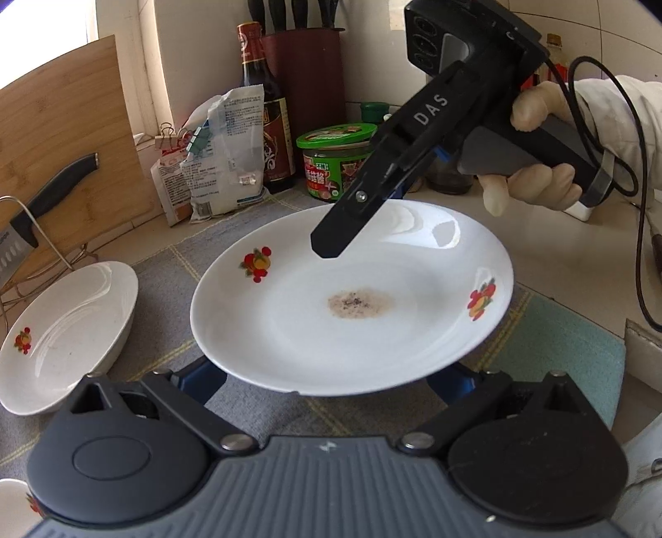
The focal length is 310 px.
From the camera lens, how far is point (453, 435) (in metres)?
0.062

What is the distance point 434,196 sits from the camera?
367mm

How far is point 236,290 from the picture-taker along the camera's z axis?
0.180 meters

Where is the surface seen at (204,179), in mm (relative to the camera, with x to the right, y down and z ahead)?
(-151, -119, 342)

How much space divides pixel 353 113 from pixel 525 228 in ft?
1.008

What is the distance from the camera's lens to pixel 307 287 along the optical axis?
0.634 feet

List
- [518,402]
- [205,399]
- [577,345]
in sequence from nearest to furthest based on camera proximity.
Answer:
[518,402], [205,399], [577,345]

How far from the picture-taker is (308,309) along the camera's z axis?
6.98 inches

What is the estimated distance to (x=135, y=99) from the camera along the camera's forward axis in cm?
37.9

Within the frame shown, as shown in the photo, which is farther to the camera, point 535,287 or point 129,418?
point 535,287

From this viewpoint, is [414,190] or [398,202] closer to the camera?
[398,202]

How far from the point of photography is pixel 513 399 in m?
0.080

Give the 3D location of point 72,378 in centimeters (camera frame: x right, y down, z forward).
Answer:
(-20.6, 8.1, 17.3)

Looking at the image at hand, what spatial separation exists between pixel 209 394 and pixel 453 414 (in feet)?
0.305

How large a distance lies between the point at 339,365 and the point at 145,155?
0.405 meters

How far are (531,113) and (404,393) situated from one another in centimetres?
18.0

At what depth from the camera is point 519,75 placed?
12.9 centimetres

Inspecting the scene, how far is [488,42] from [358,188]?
0.393 ft

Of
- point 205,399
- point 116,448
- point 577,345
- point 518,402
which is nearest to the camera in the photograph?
point 116,448

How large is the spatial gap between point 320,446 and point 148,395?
0.059m

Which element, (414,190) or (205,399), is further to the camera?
(414,190)

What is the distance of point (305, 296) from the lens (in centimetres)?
18.7

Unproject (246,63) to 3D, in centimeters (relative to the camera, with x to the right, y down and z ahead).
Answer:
(-10.5, -27.5, 31.6)
